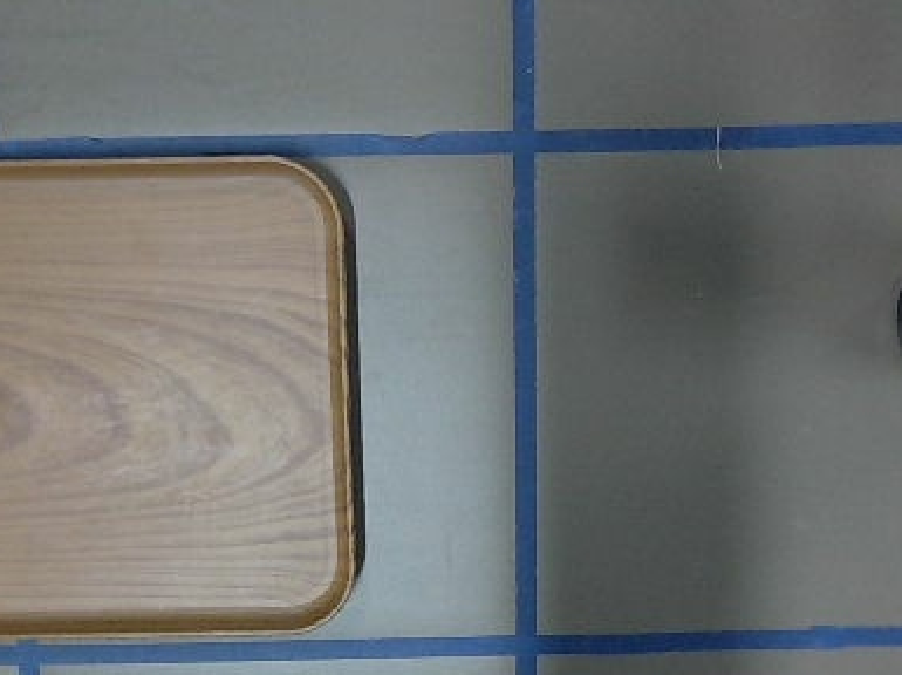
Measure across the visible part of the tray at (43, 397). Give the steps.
Actual span ≈ 22.5 cm
Edge pixels: (38, 161), (44, 632)
Apparent span = √((44 - 38)² + (632 - 161)²) = 471 px
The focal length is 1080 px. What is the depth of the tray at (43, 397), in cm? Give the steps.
Distance = focal length · actual span / apparent span = 1080 · 22.5 / 471 = 51.6 cm
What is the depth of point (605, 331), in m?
0.504
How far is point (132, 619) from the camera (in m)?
0.524
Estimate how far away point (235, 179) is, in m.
0.489
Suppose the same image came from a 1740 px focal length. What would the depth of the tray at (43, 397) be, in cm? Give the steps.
Distance = focal length · actual span / apparent span = 1740 · 22.5 / 471 = 83.1 cm
